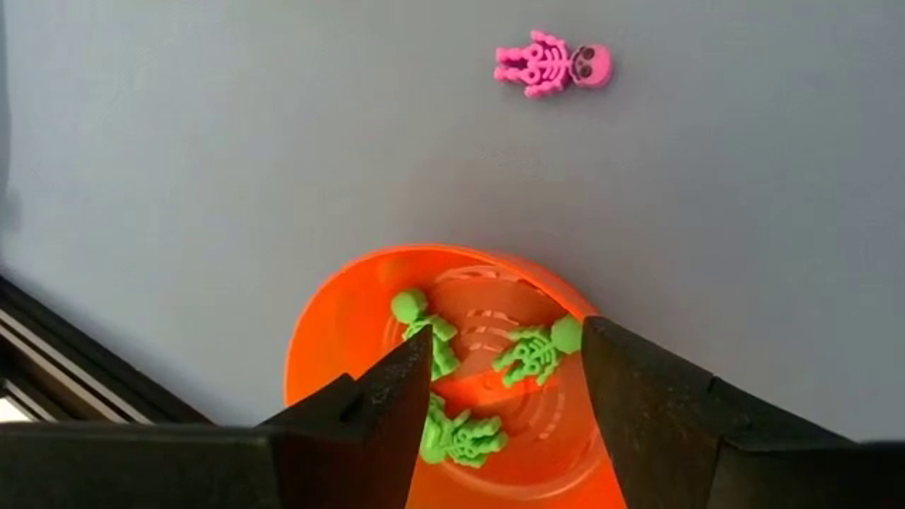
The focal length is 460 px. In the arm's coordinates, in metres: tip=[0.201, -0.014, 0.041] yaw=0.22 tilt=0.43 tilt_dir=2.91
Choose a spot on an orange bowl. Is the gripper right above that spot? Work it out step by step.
Orange bowl: at (495, 291)
Spot straight below the gripper: (545, 291)
Offset right in the image ≈ -0.018 m
Offset up in the image ≈ -0.001 m
Image right, in the arm's axes = (cos(yaw), sin(yaw)) = (cos(0.22), sin(0.22)) = (0.976, 0.218)
Image up, in the arm's axes = (-sin(yaw), cos(yaw)) = (-0.218, 0.976)
Move = offset right · image right + offset up · image up = -0.018 · (0.976, 0.218) + (-0.001) · (-0.218, 0.976) = (-0.017, -0.005) m
Goal = tip + move = (0.201, -0.014) + (-0.017, -0.005) = (0.184, -0.019) m
Distance to move = √((-0.017)² + (-0.005)²) = 0.018 m
Lined up (within 0.02 m)? 0.018 < 0.02, so yes
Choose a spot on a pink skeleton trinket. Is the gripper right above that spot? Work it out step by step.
Pink skeleton trinket: at (539, 64)
Spot straight below the gripper: (545, 291)
Offset right in the image ≈ -0.002 m
Offset up in the image ≈ 0.071 m
Image right, in the arm's axes = (cos(yaw), sin(yaw)) = (cos(0.22), sin(0.22)) = (0.976, 0.218)
Image up, in the arm's axes = (-sin(yaw), cos(yaw)) = (-0.218, 0.976)
Move = offset right · image right + offset up · image up = -0.002 · (0.976, 0.218) + 0.071 · (-0.218, 0.976) = (-0.017, 0.069) m
Goal = tip + move = (0.201, -0.014) + (-0.017, 0.069) = (0.184, 0.055) m
Distance to move = √((-0.017)² + 0.069²) = 0.071 m
Lined up (within 0.02 m)? 0.071 ≥ 0.02, so no
